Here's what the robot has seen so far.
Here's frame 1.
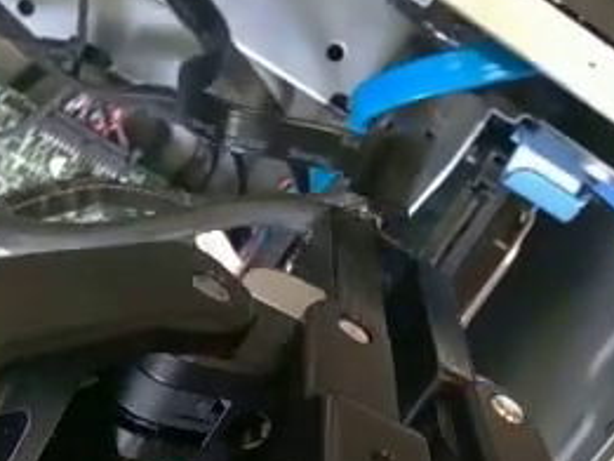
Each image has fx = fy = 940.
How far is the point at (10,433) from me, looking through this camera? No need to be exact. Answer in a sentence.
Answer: It's about 9 centimetres away.
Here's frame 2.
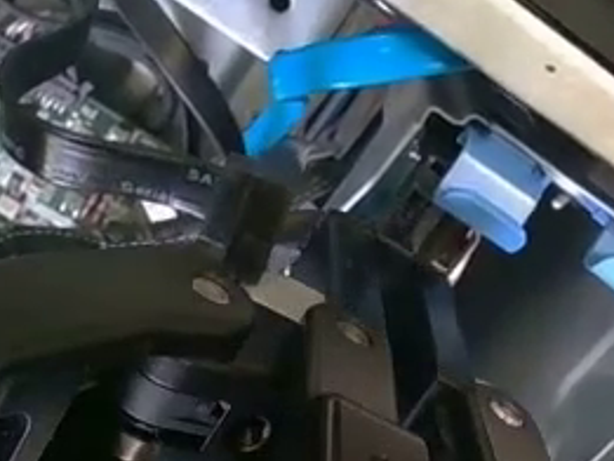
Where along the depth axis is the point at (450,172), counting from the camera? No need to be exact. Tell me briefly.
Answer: Depth: 16 centimetres.
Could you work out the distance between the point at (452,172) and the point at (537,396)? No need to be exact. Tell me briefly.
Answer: 8 centimetres or so.
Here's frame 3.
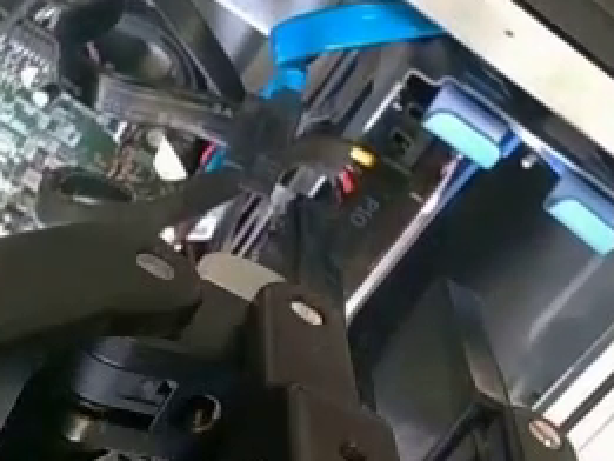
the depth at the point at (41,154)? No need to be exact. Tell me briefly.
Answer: About 34 centimetres from the camera.
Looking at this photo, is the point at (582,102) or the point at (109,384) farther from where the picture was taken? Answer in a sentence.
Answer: The more distant is the point at (582,102).
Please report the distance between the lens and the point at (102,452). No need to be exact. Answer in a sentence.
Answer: That's 10 centimetres.
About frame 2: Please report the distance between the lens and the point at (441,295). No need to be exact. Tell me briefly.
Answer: Around 16 centimetres.
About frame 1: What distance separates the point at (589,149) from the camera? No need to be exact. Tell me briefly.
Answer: Close to 20 centimetres.
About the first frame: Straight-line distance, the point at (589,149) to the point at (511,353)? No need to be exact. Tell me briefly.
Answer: Straight line: 10 centimetres.
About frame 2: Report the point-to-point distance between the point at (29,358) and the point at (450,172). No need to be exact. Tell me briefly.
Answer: approx 9 centimetres
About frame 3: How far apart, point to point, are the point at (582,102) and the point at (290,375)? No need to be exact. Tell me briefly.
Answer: Approximately 9 centimetres.
